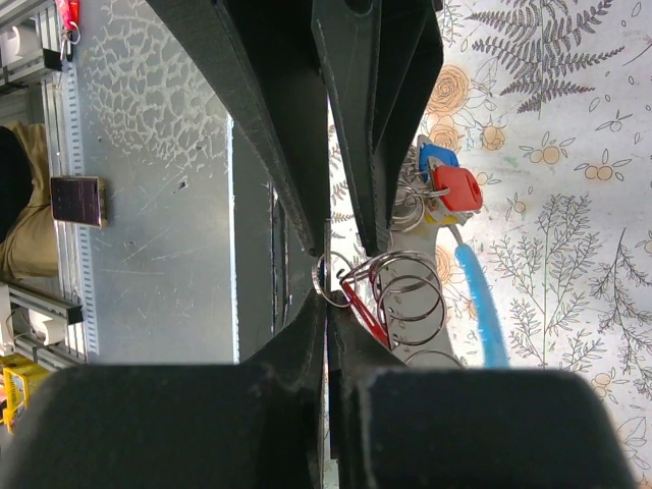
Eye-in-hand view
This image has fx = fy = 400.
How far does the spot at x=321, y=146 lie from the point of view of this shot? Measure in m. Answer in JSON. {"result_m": 0.149}
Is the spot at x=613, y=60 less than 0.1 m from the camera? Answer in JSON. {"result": false}
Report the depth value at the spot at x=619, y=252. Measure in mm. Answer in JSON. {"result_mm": 277}
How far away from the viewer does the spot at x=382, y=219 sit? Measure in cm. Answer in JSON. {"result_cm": 13.2}
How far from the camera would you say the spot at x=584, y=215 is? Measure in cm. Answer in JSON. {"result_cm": 28.5}
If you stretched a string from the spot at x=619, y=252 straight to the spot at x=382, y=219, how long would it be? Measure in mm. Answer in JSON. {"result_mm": 236}
